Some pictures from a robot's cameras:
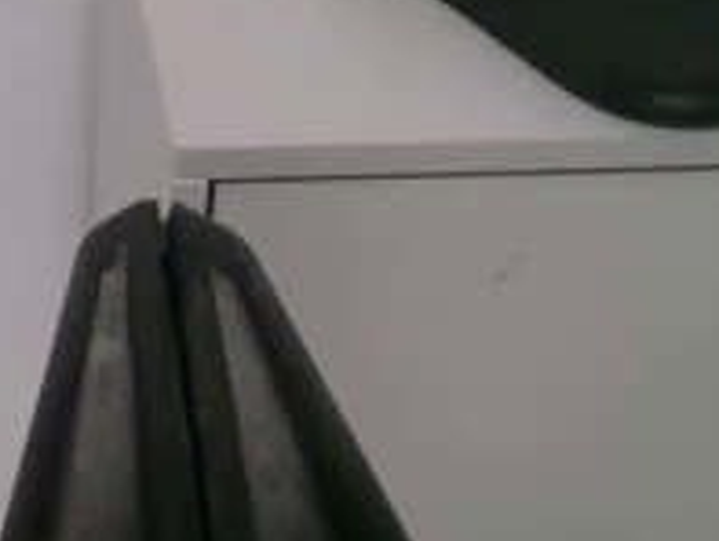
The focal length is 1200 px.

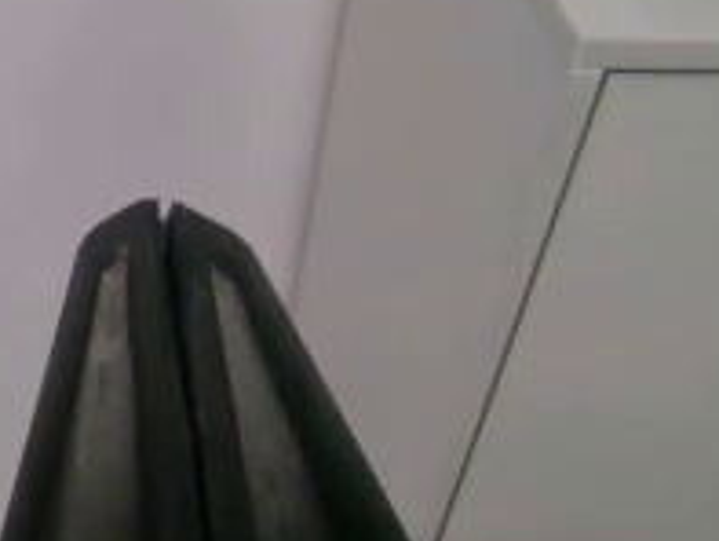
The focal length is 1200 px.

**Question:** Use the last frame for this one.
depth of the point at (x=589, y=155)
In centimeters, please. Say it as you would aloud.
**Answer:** Thirty-six centimetres.

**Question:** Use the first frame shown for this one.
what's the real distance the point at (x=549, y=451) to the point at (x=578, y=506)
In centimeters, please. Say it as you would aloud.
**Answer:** Three centimetres.

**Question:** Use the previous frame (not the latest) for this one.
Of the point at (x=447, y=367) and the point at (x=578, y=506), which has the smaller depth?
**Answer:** The point at (x=447, y=367).

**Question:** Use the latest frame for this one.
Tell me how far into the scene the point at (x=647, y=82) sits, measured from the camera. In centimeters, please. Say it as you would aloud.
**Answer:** Thirty-five centimetres.

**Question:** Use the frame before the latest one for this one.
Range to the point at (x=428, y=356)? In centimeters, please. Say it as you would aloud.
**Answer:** Thirty-three centimetres.

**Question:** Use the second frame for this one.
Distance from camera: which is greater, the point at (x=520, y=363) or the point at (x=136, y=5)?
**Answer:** The point at (x=136, y=5).

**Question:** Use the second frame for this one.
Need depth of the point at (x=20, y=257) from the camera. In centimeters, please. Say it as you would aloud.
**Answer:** Sixty-eight centimetres.

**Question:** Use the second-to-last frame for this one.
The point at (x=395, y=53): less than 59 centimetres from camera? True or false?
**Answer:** True.

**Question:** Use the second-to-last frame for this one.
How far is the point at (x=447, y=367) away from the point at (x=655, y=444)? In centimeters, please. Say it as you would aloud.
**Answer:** Eight centimetres.

